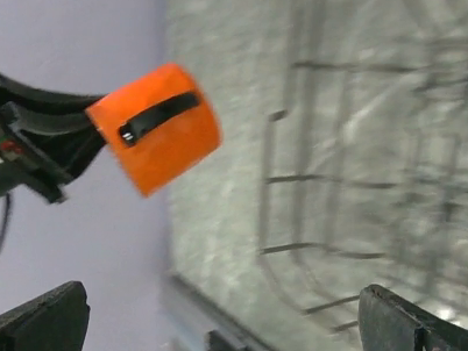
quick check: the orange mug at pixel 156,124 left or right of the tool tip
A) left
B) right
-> A)
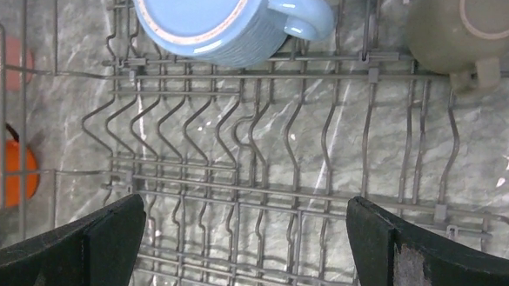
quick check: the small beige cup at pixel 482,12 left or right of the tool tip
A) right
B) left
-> A)
